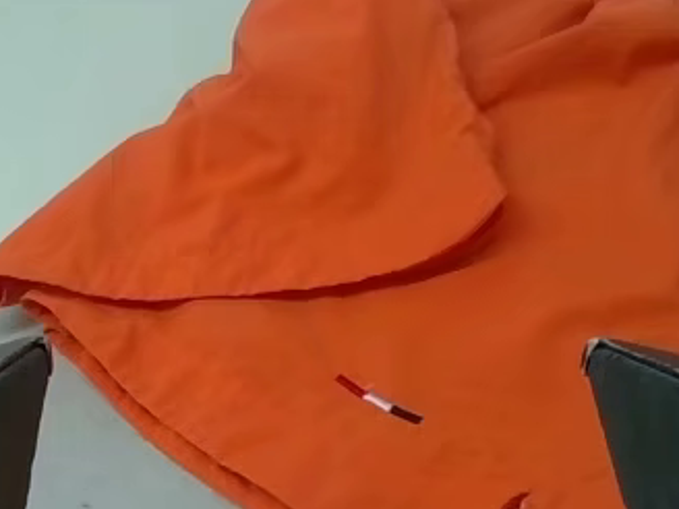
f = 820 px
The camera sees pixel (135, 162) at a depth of 37.4 cm.
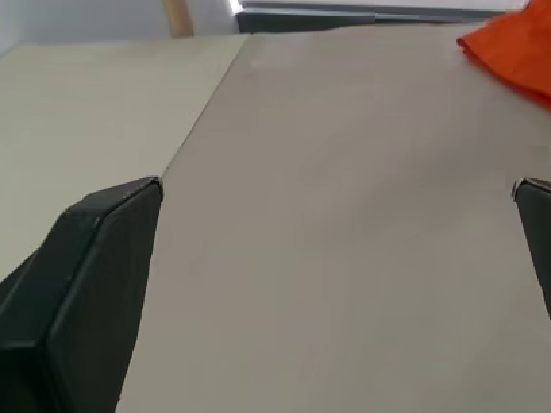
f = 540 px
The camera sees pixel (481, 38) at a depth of 59.3 cm.
